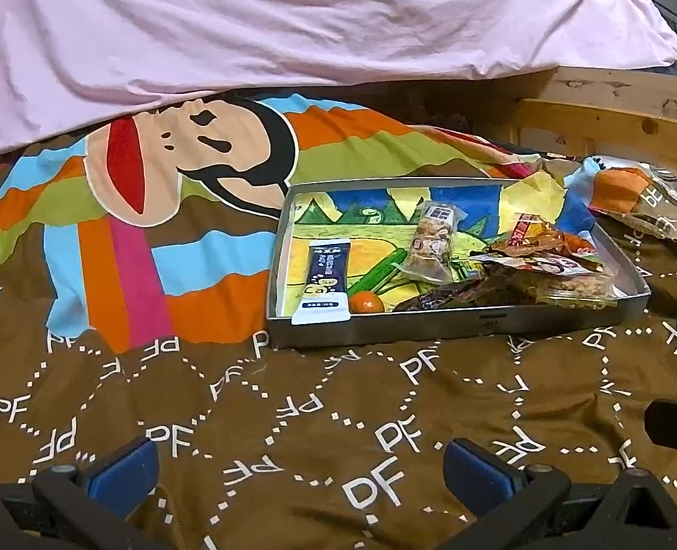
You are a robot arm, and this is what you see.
1. Q: distance between the spot at pixel (266, 33) and the spot at pixel (103, 82)? (in inches) No need to be exact. Say it as you would aloud.
eleven inches
2. Along the viewing direction, how far away is the spot at pixel (266, 33)? (in inches) No need to be exact. Say it as you would aloud.
twenty-six inches
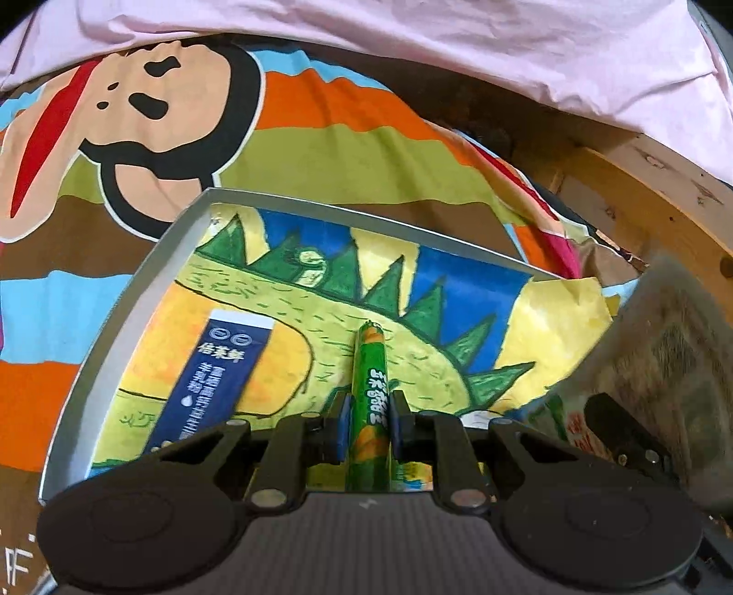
3. Q: distance between the spot at pixel (245, 117) and the spot at pixel (636, 145)? (in inches) No need to be exact. Say it as you would aloud.
twenty inches
4. Along the viewing direction, how far away is the spot at pixel (245, 117)? (in inches) No need to be exact. Say it as you would aloud.
ten inches
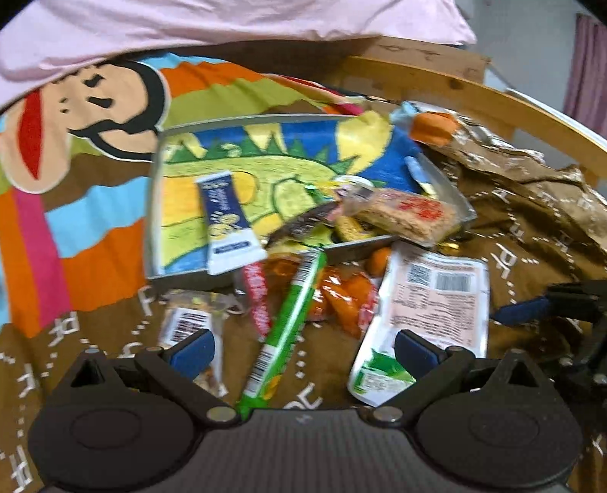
5. Q: distance between the spot at pixel (400, 303) and the spot at pixel (503, 182)? (in inches) No need to be exact. Say it as you would aloud.
ten inches
6. Along the viewing direction, how far away is the spot at pixel (427, 229)? (in inches) No need to be exact. Say it as you would aloud.
nine inches
